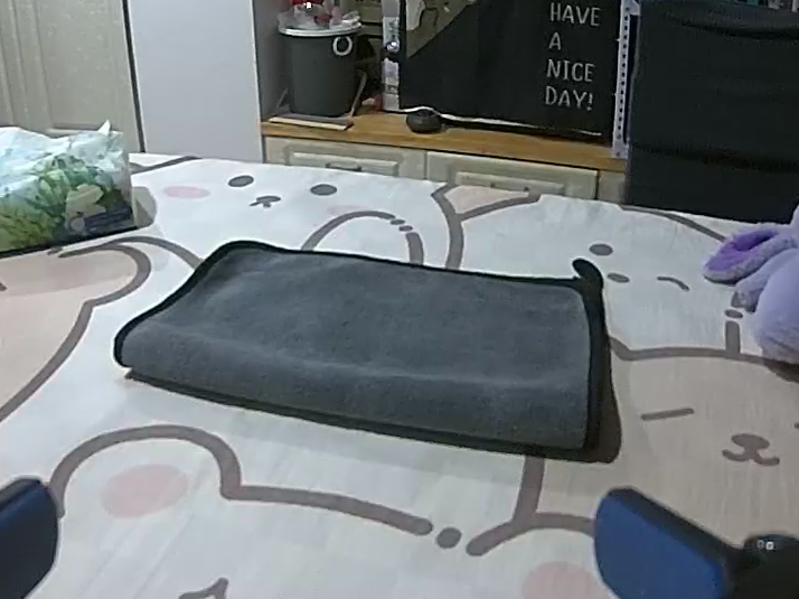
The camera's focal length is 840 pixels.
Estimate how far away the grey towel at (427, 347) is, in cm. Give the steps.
Actual size ≈ 30.6 cm
Endpoints: (124, 329), (605, 359)
Apparent size = √((605 - 124)² + (359 - 329)²) = 482 px
Depth = focal length × actual size / apparent size = 840 × 30.6 / 482 = 53.3 cm
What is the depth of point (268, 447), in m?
0.47
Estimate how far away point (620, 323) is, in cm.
56.5
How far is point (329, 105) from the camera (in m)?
2.44
